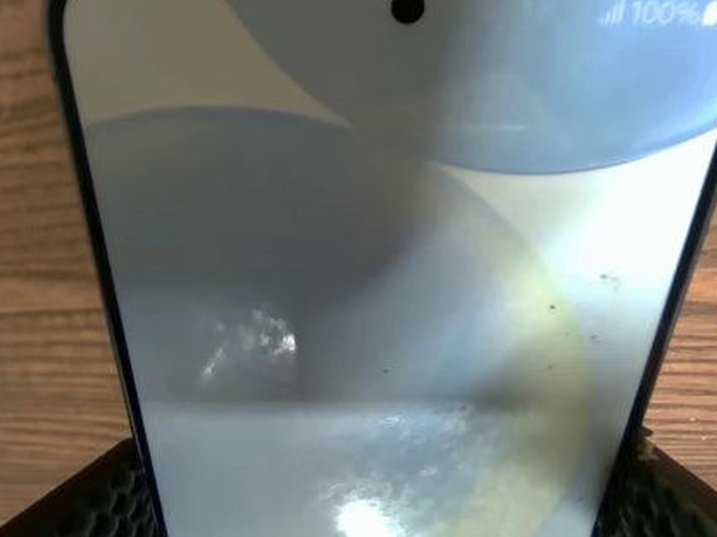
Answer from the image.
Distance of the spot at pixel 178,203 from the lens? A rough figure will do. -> 6 cm.
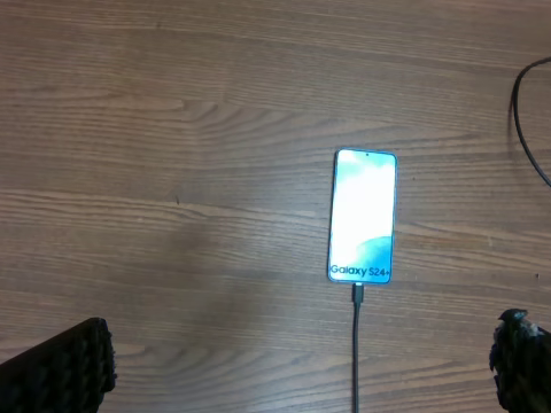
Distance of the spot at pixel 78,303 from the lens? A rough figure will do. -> 42 cm.
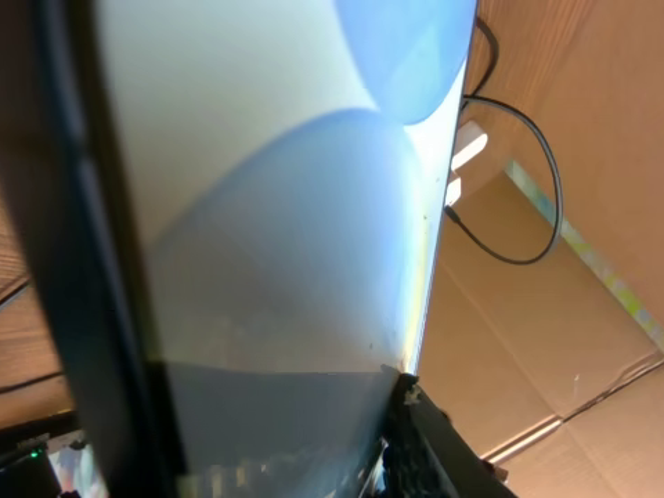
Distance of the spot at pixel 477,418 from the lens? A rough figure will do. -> 90 cm.
